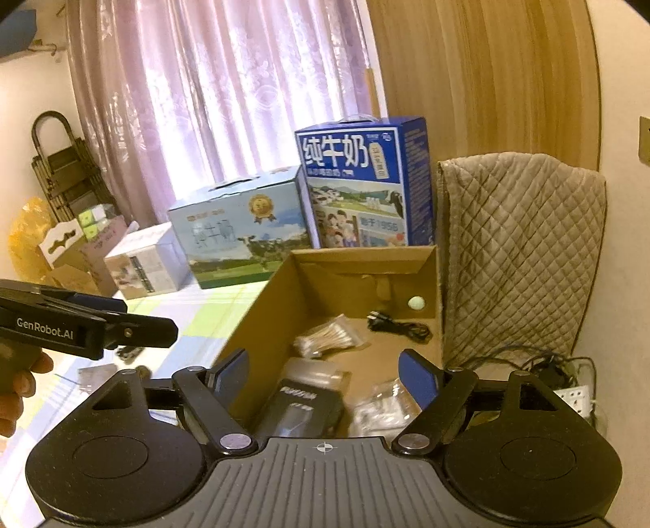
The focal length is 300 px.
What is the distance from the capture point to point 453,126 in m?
0.490

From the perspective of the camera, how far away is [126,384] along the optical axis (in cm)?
7.2

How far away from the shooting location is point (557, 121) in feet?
1.384

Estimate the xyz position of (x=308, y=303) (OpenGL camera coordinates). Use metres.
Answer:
(-0.025, -0.036, -0.498)

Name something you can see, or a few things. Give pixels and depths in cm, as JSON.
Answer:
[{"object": "wooden panel", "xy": [488, 73], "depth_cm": 41.1}, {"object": "small pale ball", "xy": [417, 301], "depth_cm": 43.6}, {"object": "swabs", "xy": [328, 335], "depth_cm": 44.0}]

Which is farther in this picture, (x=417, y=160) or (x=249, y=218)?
(x=249, y=218)

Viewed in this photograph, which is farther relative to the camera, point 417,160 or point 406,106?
point 406,106

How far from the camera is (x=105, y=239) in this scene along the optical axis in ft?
3.874

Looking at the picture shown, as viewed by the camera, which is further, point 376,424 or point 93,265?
point 93,265

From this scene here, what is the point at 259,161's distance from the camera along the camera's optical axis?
1428 mm

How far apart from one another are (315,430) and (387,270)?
0.230 metres

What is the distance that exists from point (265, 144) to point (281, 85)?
1.014 ft

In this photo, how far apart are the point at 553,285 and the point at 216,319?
0.737m

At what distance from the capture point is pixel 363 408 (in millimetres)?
330

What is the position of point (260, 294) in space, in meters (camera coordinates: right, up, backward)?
(-0.079, -0.016, -0.371)

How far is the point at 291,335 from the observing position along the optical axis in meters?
0.445

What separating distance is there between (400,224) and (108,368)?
59.3cm

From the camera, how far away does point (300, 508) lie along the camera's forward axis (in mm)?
40
